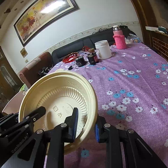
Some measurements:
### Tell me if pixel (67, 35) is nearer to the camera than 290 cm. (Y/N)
Y.

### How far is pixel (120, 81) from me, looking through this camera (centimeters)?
26 cm.

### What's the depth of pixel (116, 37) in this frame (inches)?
18 in.

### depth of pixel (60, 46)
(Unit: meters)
1.71 m.

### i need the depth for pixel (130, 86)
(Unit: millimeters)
228 mm.

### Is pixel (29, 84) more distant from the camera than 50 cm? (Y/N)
Y.

